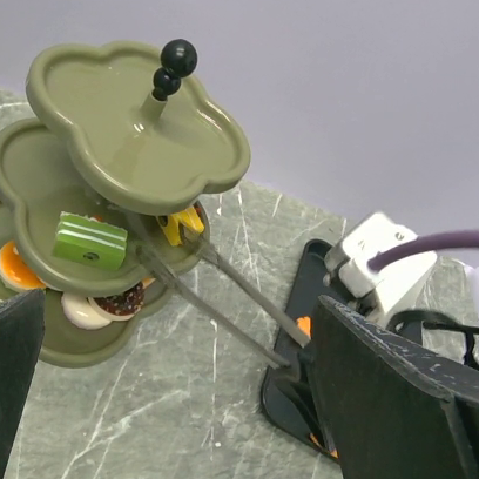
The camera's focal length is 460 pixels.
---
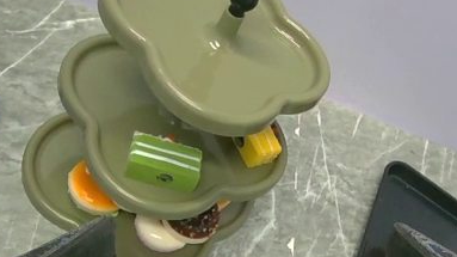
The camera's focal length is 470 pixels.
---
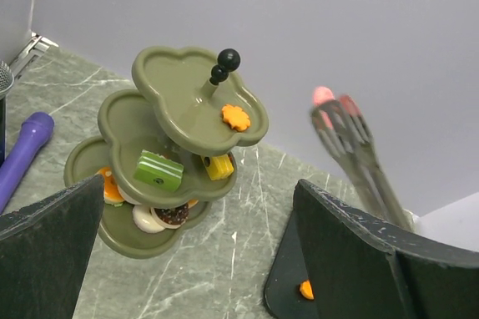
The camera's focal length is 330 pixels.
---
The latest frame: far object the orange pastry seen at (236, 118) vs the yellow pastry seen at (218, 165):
yellow pastry
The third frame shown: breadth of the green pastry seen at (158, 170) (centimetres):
4.1
